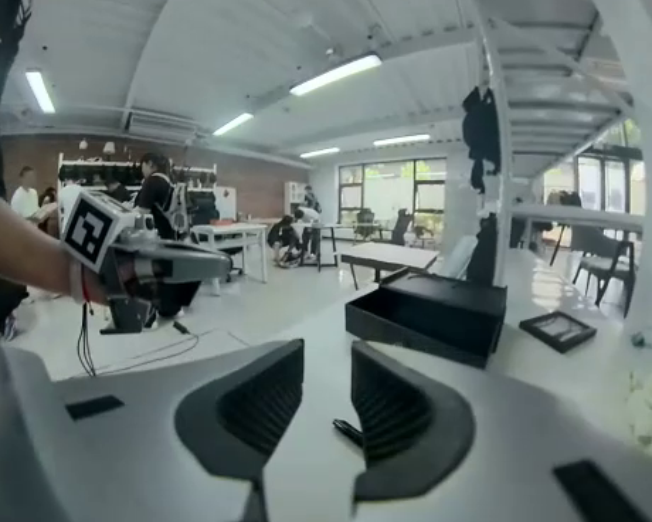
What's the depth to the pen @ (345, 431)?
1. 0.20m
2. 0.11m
1
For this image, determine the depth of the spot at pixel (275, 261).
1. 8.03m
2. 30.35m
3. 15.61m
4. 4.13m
4
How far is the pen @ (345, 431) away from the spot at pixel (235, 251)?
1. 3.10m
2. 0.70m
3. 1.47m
1
